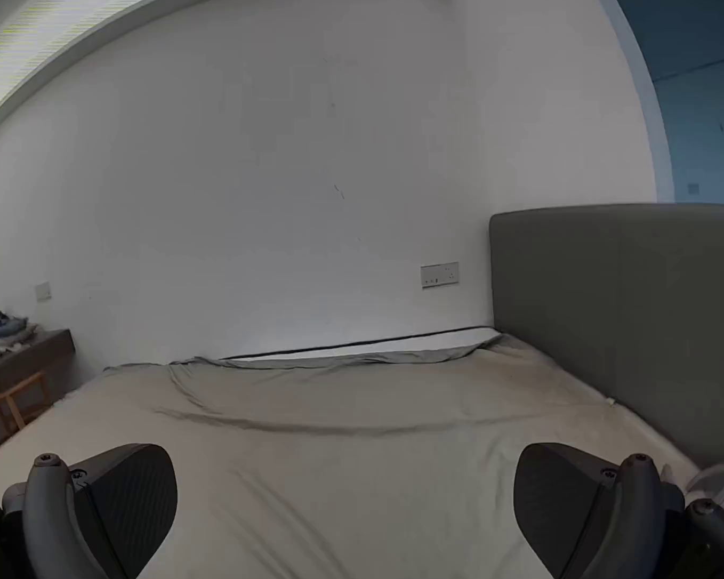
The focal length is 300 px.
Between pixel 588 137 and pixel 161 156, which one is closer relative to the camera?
pixel 588 137

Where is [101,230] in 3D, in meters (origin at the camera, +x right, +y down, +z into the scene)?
(-1.293, -0.318, 1.127)

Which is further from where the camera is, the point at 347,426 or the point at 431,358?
the point at 431,358

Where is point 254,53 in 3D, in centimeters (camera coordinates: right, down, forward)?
(-47.3, -109.9, 106.8)

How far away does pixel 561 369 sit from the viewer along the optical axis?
84.4cm

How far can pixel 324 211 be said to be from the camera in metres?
1.239

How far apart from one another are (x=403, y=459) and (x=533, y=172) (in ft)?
3.401

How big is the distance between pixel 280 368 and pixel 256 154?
2.933ft

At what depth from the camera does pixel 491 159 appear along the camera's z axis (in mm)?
1222

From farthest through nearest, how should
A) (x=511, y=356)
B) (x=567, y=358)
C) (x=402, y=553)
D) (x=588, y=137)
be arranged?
(x=511, y=356), (x=567, y=358), (x=588, y=137), (x=402, y=553)

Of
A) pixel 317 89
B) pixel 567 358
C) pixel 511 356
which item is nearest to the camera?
pixel 567 358

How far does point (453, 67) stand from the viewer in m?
1.169

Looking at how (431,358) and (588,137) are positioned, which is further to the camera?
(431,358)

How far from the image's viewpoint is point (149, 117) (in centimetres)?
106.3

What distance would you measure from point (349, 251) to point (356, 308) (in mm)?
248

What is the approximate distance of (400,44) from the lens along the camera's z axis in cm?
112.7

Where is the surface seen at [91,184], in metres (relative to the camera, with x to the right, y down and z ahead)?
(-1.357, -0.565, 1.075)

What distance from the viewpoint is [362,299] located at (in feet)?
4.329

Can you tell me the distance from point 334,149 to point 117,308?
1311 millimetres

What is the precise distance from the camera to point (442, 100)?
119.7 centimetres

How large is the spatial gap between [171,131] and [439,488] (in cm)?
162.1

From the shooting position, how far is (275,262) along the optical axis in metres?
1.253

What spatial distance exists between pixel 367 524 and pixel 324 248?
103.6cm
